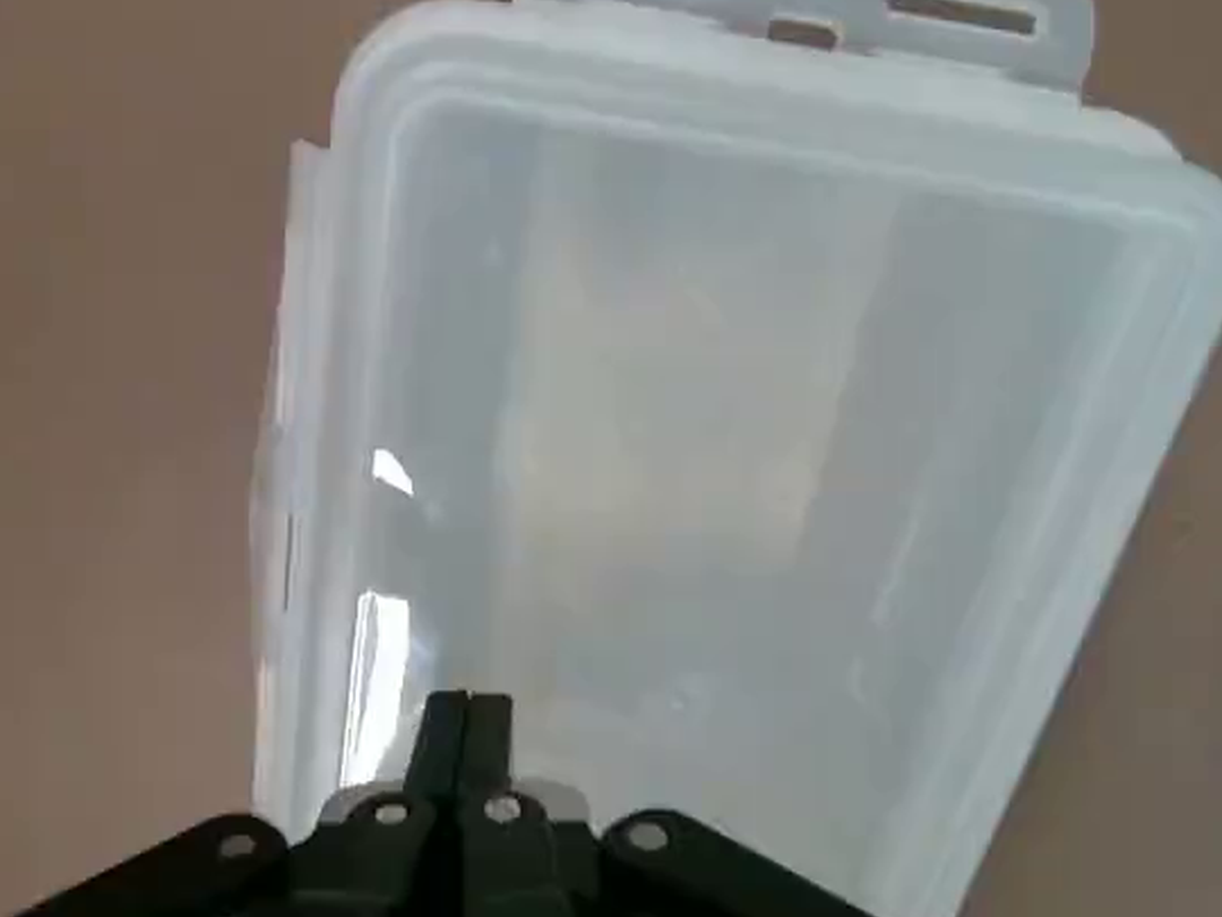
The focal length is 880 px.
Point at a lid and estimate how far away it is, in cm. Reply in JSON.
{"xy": [680, 397], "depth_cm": 25.2}
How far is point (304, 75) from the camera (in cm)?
25.0
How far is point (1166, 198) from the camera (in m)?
0.138
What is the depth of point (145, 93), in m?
0.252
